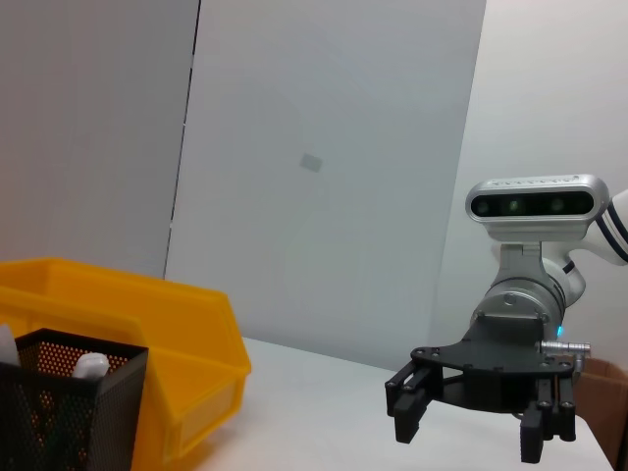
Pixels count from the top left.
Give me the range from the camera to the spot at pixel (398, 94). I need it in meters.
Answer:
0.829 metres
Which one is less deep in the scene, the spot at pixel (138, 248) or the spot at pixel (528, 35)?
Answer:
The spot at pixel (138, 248)
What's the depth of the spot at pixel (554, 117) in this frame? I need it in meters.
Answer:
2.049 metres
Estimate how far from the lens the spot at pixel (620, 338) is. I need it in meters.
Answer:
2.198 metres
